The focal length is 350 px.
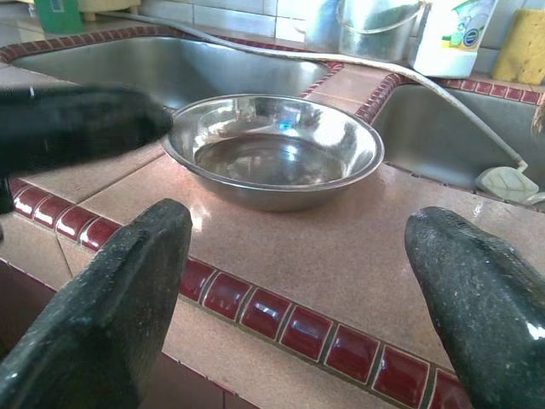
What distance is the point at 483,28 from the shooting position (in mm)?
456

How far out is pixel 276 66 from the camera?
1.929ft

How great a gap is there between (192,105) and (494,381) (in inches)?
9.45

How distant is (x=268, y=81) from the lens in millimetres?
609

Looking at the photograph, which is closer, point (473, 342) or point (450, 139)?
point (473, 342)

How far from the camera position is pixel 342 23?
0.51m

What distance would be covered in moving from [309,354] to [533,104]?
0.51 meters

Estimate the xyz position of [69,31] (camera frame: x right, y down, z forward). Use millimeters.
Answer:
(-332, -273, 561)

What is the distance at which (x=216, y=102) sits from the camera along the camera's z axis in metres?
0.27

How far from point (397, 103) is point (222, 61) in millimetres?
323

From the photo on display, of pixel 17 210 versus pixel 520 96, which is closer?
pixel 17 210

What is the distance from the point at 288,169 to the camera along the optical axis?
0.25 meters

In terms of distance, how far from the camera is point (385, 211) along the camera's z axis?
21.3cm

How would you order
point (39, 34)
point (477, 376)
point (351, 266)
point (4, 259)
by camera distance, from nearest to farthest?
point (477, 376) → point (351, 266) → point (4, 259) → point (39, 34)

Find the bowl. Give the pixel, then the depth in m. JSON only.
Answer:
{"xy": [273, 149], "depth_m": 0.268}

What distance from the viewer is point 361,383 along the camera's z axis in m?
0.13

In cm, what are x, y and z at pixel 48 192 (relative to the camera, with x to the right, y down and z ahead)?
(-13.7, -0.3, 20.8)

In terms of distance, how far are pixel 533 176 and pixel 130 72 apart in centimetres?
69.4
